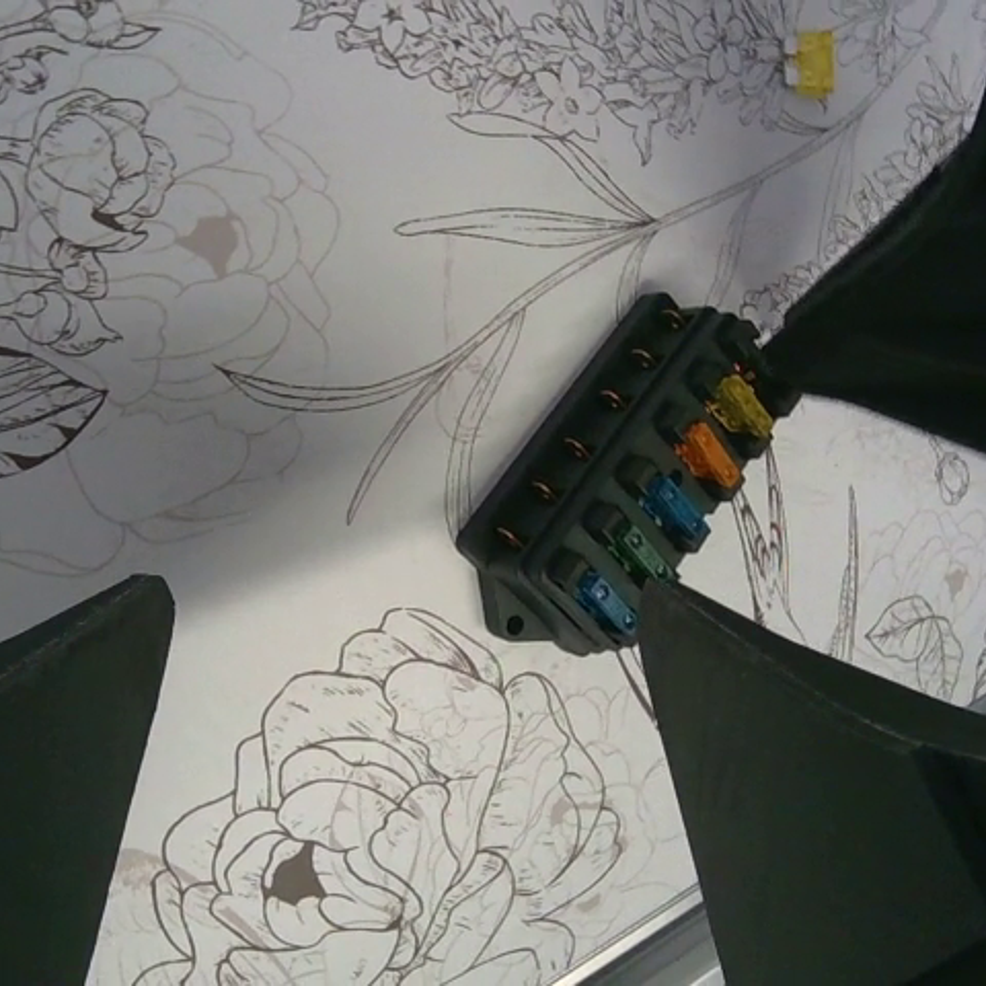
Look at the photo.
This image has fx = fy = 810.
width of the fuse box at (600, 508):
5 cm
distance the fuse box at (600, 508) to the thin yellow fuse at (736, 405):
5 cm
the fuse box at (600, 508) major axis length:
10 cm
